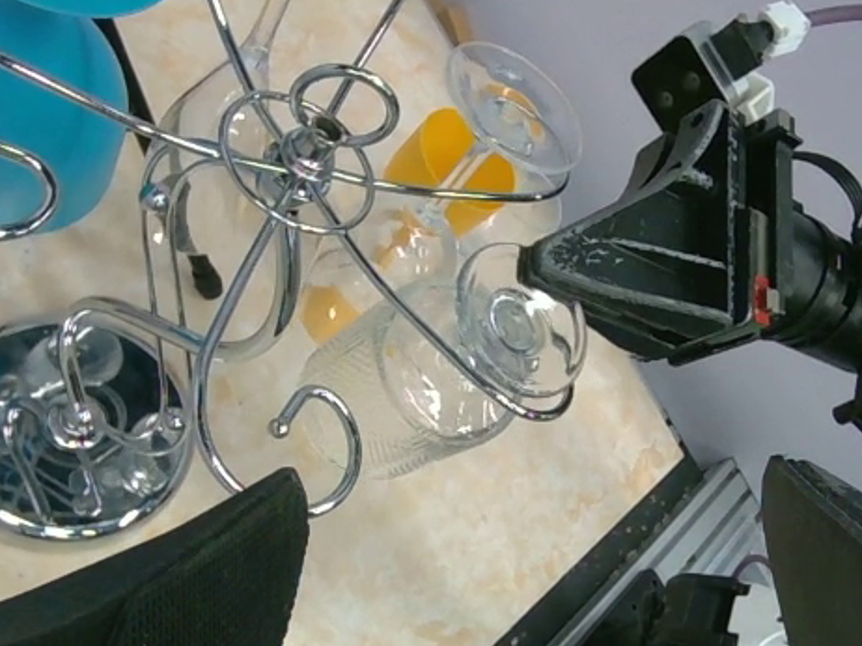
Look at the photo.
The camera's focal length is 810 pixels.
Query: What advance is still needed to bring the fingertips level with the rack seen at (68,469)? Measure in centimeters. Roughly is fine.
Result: 18 centimeters.
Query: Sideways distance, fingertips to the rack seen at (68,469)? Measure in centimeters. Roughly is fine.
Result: Left by 28 centimeters.
